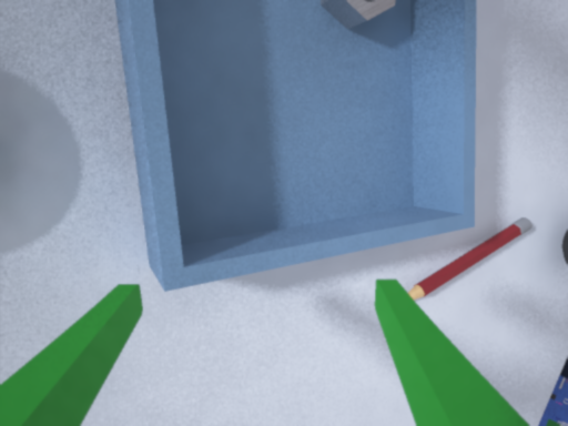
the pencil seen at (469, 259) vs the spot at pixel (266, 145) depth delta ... 6.3 centimetres
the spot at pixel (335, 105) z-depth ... 22.0 centimetres
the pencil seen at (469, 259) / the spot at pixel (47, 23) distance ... 25.5 centimetres
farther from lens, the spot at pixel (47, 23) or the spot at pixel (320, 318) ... The spot at pixel (320, 318)
